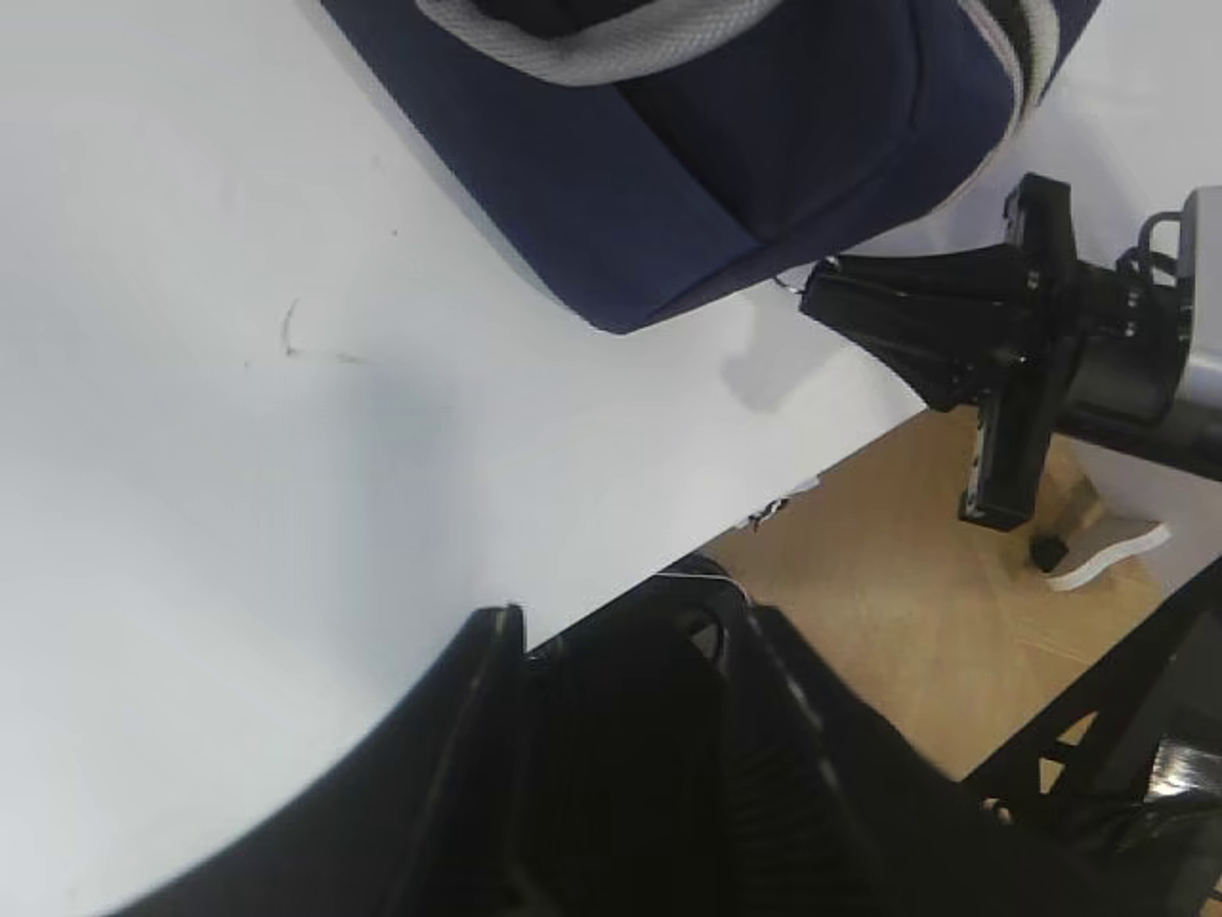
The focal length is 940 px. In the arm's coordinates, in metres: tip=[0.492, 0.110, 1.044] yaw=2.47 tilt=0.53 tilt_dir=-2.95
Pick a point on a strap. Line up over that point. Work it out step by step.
Strap: pixel (655, 37)
Going straight down, the gripper lands at: (382, 537)
Gap right in the picture ≈ 0.041 m
Gap up in the picture ≈ 0.130 m
Picture right, in the arm's axes = (cos(yaw), sin(yaw)) = (cos(2.47), sin(2.47)) = (-0.783, 0.622)
Picture up, in the arm's axes = (-sin(yaw), cos(yaw)) = (-0.622, -0.783)
Move = gap right × picture right + gap up × picture up = 0.041 × (-0.783, 0.622) + 0.130 × (-0.622, -0.783) = (-0.113, -0.076) m
Target = tip + move = (0.492, 0.110) + (-0.113, -0.076) = (0.379, 0.034) m
Distance to move = √((-0.113)² + (-0.076)²) = 0.136 m
Lined up before the move (within 0.02 m)? 0.136 ≥ 0.02, so no
